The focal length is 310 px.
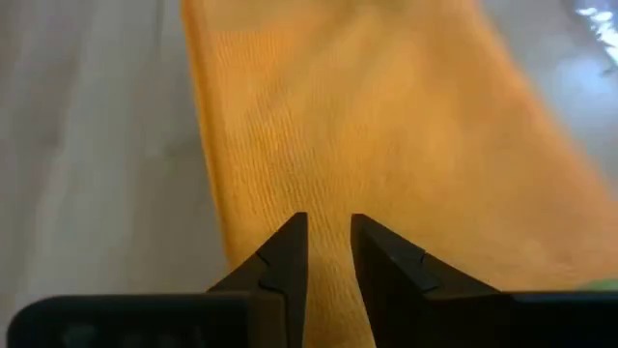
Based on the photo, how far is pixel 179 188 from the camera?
15.5 cm

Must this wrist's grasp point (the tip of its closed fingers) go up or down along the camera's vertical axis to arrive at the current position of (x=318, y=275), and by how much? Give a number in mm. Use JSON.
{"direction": "down", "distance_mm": 22}

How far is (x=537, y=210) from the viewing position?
5.36 inches

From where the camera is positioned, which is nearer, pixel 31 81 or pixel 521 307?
pixel 521 307

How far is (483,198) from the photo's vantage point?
0.138m

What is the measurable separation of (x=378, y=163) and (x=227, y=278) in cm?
9.8

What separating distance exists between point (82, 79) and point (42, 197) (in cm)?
7.6

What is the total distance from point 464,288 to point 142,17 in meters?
0.241

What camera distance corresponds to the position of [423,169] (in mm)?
143

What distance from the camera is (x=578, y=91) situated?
0.173 m

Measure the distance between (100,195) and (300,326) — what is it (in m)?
0.130

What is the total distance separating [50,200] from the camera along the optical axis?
155mm

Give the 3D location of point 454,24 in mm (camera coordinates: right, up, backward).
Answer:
(81, 83, -172)

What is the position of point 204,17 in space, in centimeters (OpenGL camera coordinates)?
(-6.1, 9.1, -18.1)

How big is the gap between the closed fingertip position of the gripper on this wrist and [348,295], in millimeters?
32

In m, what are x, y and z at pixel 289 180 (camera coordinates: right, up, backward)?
(-0.009, -0.002, -0.142)

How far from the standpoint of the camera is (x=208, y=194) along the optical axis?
154mm

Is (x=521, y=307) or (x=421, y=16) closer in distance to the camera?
(x=521, y=307)

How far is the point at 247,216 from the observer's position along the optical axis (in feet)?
0.452

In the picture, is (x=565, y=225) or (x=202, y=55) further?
(x=202, y=55)

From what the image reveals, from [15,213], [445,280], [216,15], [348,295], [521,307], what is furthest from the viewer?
[216,15]

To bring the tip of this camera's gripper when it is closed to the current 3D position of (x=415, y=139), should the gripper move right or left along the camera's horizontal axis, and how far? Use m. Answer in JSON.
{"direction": "right", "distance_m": 0.040}

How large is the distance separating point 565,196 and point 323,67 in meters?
0.129

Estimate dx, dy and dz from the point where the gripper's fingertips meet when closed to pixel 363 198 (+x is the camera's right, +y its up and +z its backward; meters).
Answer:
(0.014, 0.008, -0.029)

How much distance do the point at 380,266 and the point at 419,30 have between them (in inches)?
5.65

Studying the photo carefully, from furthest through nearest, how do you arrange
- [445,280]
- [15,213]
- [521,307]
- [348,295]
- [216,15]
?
[216,15], [15,213], [348,295], [445,280], [521,307]

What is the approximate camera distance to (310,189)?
0.460ft
